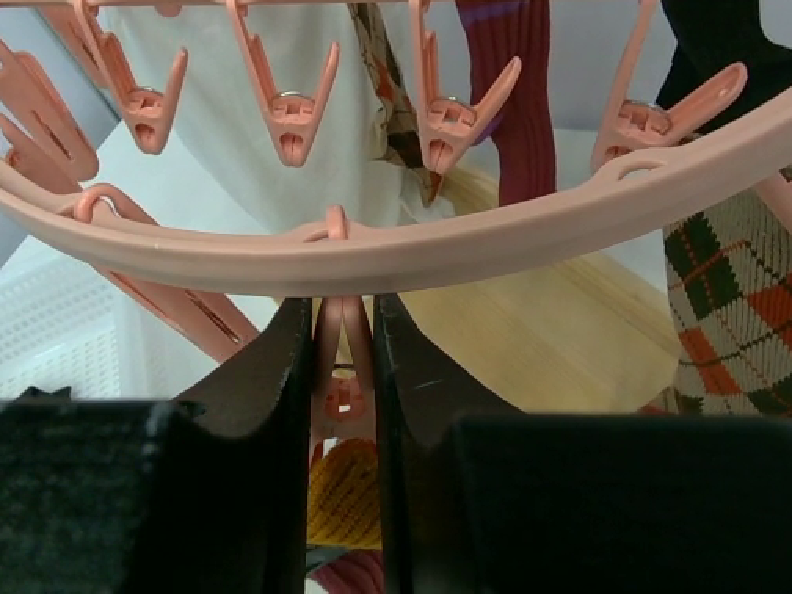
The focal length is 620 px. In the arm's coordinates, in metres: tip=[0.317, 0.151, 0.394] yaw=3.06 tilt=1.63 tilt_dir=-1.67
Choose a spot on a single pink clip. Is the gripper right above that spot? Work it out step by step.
Single pink clip: pixel (341, 383)
Going straight down, the gripper lands: below the image
Error right in the image ≈ -0.004 m
Error up in the image ≈ -0.020 m (measured in the arm's xy plane; from this camera angle, the point appears above the landing spot)
Image right, in the arm's axes = (cos(yaw), sin(yaw)) = (cos(3.06), sin(3.06)) = (-0.997, 0.082)
Image up, in the arm's axes = (-sin(yaw), cos(yaw)) = (-0.082, -0.997)
Move = error right * image right + error up * image up = -0.004 * (-0.997, 0.082) + (-0.020) * (-0.082, -0.997) = (0.006, 0.020) m
New position = tip + move = (0.317, 0.151) + (0.006, 0.020) = (0.323, 0.171) m
Length of the move = sqrt(0.006^2 + 0.020^2) = 0.021 m
Lined up (within 0.02 m)? 0.021 >= 0.02, so no
